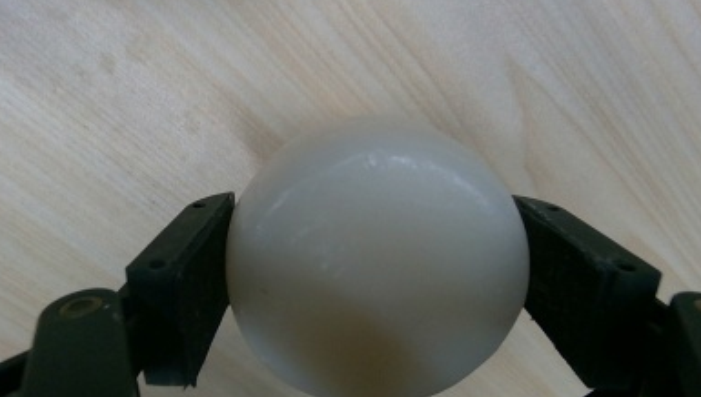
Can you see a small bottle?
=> No
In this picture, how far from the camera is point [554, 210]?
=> 9.0 centimetres
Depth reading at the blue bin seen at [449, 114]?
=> Not in this picture
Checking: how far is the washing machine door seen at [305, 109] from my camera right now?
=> No washing machine door visible
